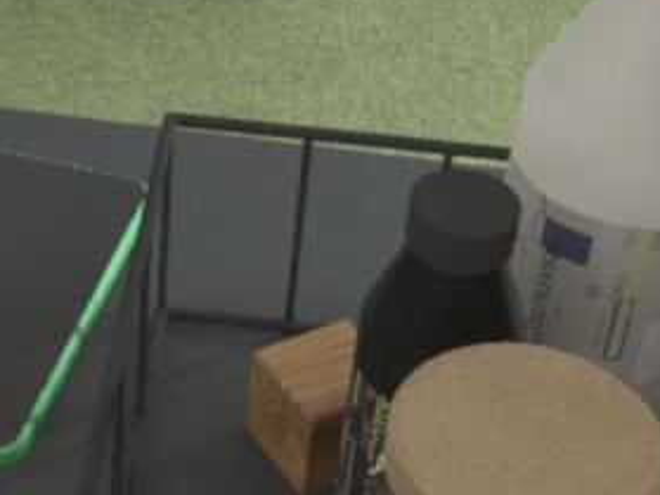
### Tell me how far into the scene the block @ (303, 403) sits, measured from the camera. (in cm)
57.0 cm.

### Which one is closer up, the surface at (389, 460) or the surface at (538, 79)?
The surface at (389, 460).

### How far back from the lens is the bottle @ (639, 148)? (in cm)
49.8 cm.

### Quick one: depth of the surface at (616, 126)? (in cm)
49.8 cm.

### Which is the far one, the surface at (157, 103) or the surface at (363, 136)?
The surface at (157, 103).

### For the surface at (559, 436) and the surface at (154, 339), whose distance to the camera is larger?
The surface at (154, 339).

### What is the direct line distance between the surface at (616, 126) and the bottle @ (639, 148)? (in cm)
0.9 cm.

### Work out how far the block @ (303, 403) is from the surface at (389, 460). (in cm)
13.9 cm.

